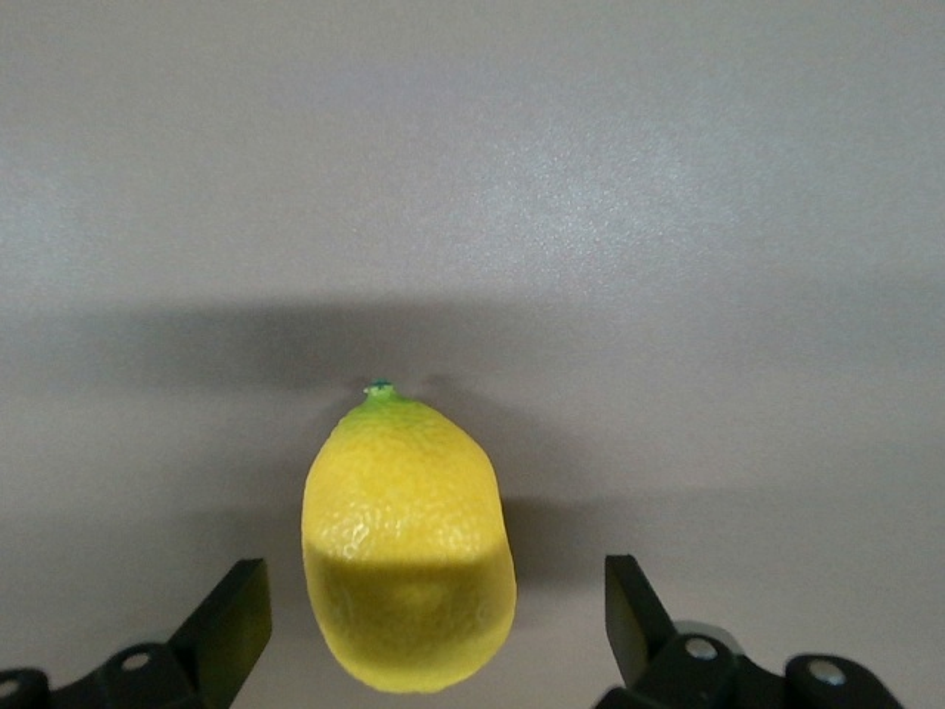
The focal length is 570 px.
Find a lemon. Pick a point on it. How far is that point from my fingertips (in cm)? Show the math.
Where the fingertips would meet: at (438, 565), depth: about 16.4 cm
Lemon: at (405, 542), depth: about 15.0 cm
Forward = object depth - fingertip depth = 15.0 - 16.4 = -1.4 cm
Right of the fingertips: about -0.8 cm
Down from the fingertips: about -1.1 cm
Total distance = sqrt(forward^2 + right^2 + down^2) = sqrt((-1.4)^2 + (-0.8)^2 + (-1.1)^2) = 2.0 cm
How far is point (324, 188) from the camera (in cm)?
18.8
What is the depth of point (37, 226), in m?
0.189
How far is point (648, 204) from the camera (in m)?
0.189
